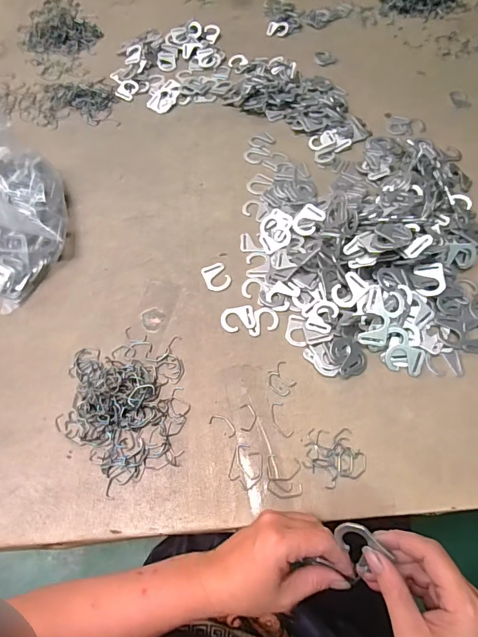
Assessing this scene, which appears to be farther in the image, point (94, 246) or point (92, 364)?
point (94, 246)

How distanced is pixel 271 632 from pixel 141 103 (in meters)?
0.842

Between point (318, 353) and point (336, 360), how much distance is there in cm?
2.4

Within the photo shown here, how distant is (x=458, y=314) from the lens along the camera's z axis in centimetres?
50.9

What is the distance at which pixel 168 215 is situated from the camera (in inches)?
24.04

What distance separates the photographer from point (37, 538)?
0.413m

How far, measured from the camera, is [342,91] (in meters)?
0.740

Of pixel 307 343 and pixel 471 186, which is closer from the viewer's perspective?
pixel 307 343

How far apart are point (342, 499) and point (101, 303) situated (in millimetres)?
389

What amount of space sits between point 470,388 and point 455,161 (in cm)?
40.2

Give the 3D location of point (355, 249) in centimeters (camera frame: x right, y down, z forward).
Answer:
(15.3, -9.0, 51.4)

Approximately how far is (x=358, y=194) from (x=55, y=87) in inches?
25.32

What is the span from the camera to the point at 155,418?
1.519 feet

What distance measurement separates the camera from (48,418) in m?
0.468

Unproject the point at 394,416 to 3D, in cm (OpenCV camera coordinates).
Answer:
(18.4, 11.6, 46.2)

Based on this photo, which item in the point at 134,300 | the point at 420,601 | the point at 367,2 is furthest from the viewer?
the point at 367,2

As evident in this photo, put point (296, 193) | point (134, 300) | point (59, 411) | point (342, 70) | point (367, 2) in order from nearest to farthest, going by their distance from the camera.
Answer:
point (59, 411) → point (134, 300) → point (296, 193) → point (342, 70) → point (367, 2)

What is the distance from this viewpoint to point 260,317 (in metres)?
0.522

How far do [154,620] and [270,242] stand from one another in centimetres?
45.4

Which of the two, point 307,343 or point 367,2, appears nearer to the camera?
point 307,343

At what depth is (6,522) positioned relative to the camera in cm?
41.7

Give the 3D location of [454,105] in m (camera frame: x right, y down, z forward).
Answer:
(0.401, -0.396, 0.727)

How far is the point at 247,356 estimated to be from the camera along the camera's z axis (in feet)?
1.638
